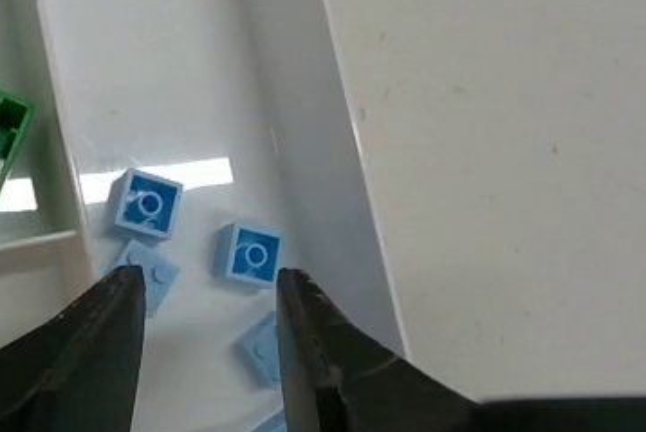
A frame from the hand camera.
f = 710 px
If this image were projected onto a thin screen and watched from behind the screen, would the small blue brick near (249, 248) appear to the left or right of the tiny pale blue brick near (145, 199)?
left

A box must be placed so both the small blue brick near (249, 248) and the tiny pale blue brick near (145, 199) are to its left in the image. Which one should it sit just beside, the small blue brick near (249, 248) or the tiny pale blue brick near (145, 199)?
the small blue brick

